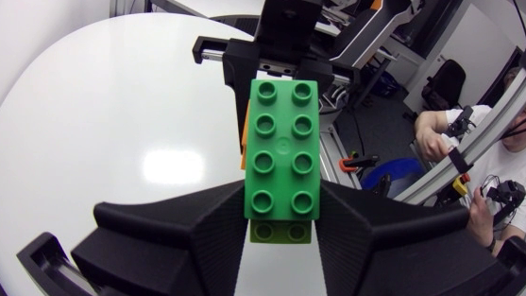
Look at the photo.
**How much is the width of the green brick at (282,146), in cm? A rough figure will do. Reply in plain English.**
The green brick at (282,146): about 3 centimetres.

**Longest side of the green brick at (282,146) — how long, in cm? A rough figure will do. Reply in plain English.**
It's about 6 centimetres long.

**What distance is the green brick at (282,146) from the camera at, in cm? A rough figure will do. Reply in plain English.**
Around 9 centimetres.

